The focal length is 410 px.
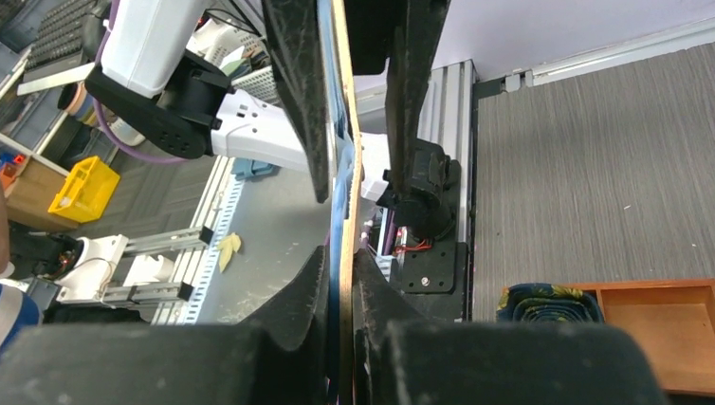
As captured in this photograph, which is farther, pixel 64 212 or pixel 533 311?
pixel 64 212

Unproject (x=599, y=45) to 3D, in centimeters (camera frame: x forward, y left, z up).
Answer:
(62.9, -37.0, 24.0)

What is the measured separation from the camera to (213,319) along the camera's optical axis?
2.235ft

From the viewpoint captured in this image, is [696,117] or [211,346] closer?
[211,346]

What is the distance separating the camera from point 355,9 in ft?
0.613

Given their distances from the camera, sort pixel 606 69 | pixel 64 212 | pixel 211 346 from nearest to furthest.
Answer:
1. pixel 211 346
2. pixel 606 69
3. pixel 64 212

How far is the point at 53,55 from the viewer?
64.1 cm

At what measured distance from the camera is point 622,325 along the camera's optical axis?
0.396 meters

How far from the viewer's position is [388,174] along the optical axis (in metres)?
0.444

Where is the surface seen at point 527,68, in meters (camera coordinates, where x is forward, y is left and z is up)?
(0.664, -0.274, 0.215)

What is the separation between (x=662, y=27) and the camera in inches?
23.25

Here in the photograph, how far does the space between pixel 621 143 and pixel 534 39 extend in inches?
9.41

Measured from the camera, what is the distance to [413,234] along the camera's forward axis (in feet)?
1.744

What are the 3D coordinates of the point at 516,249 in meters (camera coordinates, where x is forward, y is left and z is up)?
(0.492, -0.189, -0.057)

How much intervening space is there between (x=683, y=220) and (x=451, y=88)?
37.9 cm

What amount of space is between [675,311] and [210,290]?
25.71 inches

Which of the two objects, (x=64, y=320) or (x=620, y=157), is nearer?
(x=620, y=157)

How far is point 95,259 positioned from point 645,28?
108.1 centimetres

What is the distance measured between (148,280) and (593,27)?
0.897m

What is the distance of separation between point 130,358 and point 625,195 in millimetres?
534

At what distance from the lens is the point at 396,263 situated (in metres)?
0.553

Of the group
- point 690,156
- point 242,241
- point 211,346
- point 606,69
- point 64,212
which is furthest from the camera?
point 64,212

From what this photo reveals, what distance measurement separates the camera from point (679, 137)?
1.525ft
